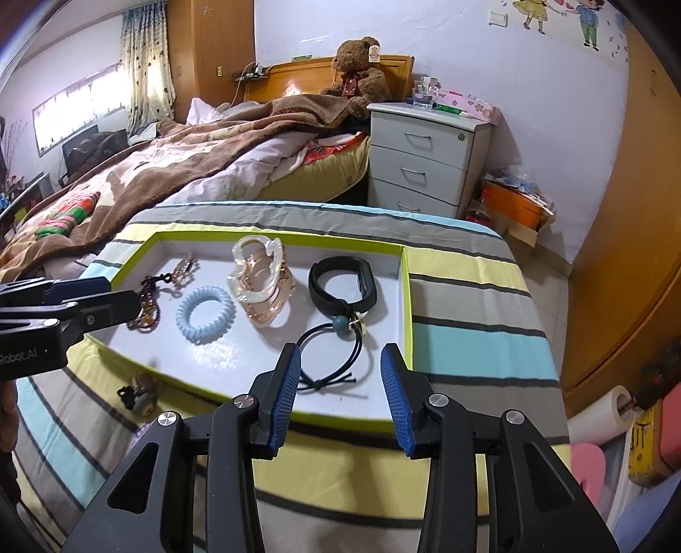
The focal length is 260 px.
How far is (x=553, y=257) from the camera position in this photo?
100.1cm

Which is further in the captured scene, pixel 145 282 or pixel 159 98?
pixel 159 98

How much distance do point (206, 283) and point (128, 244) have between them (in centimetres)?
20.6

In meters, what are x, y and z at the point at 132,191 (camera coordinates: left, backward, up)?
(0.587, -0.538, 0.270)

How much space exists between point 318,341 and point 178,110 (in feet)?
9.045

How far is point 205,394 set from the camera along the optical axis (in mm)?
138

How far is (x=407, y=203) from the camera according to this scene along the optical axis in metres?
0.962

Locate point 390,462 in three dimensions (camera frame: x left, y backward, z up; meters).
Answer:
(-0.031, -0.128, -0.105)

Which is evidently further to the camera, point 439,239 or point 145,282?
point 439,239

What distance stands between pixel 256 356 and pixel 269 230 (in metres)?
0.169

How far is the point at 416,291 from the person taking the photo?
0.229 meters

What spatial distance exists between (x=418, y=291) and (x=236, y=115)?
4.498ft

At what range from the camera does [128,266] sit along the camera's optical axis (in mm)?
213

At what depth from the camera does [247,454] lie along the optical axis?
6.0cm

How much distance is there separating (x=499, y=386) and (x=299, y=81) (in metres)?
1.886

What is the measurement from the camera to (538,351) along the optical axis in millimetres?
175

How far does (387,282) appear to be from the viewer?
0.235 m

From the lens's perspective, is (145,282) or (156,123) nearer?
(145,282)

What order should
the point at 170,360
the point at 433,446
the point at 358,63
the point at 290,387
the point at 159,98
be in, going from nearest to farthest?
1. the point at 433,446
2. the point at 290,387
3. the point at 170,360
4. the point at 358,63
5. the point at 159,98

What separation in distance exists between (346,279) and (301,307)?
5.0 centimetres

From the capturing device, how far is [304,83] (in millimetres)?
1320

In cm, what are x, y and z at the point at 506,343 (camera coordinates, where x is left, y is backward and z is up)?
(-14.1, -18.4, -4.8)

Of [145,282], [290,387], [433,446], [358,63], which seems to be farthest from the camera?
[358,63]
